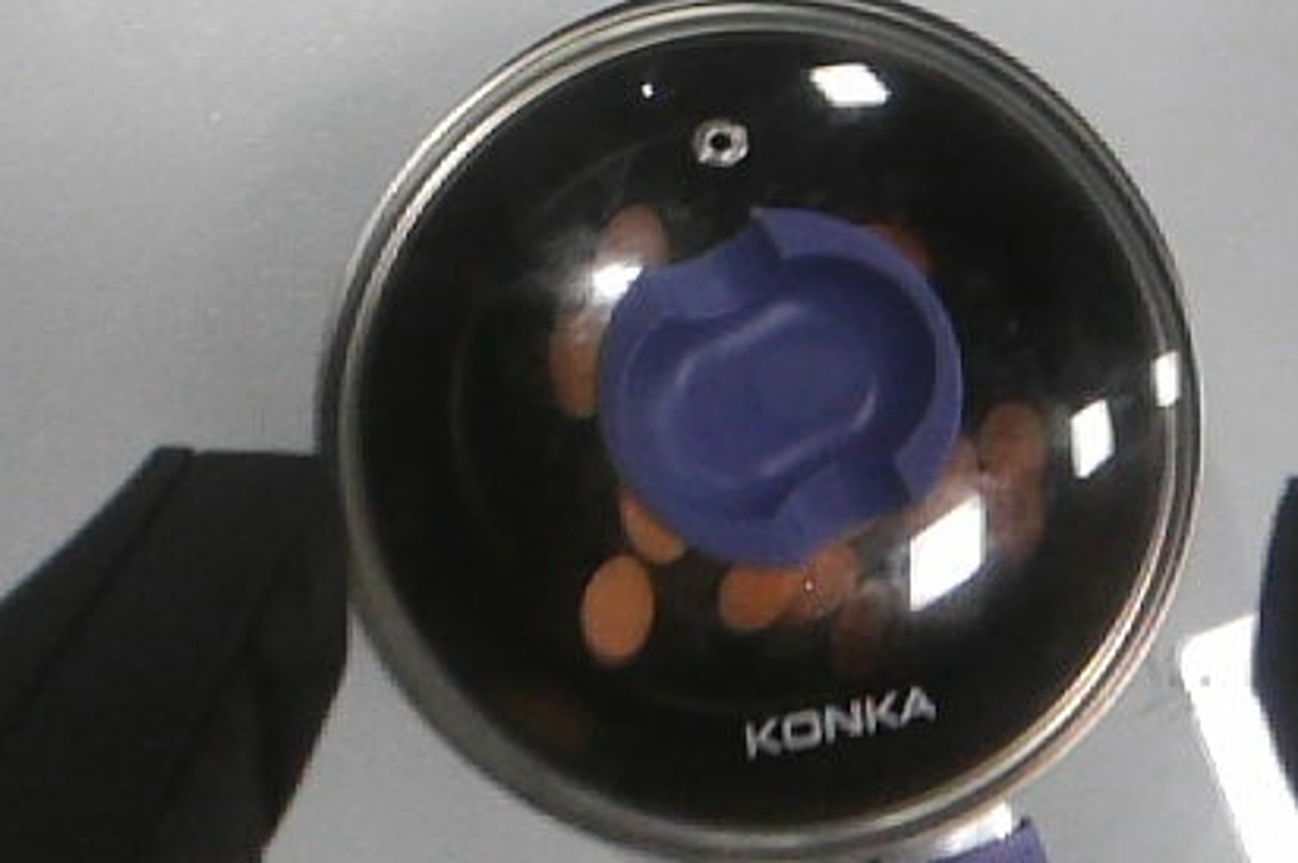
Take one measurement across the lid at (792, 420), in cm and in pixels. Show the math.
Real size ≈ 17.2 cm
Edges: (326, 420), (1195, 420)
Size in the image = 1195 − 326 = 869 px
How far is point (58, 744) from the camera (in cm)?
7.7
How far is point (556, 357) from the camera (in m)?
0.301
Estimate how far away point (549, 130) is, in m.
0.311
